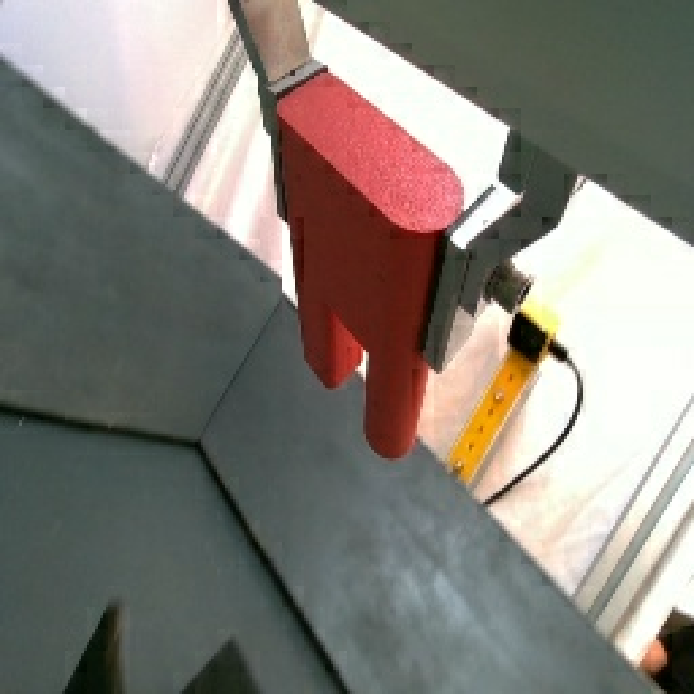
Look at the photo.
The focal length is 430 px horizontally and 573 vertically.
In this image, which is closer: the spot at pixel (x=326, y=256) or the spot at pixel (x=492, y=269)?
=> The spot at pixel (x=492, y=269).
How distant is the spot at pixel (x=142, y=356) from the spot at pixel (x=69, y=622)?
=> 8 inches.
Note to self: check how much farther the spot at pixel (x=188, y=445) is from the camera than the spot at pixel (x=69, y=622).
=> 9 inches.
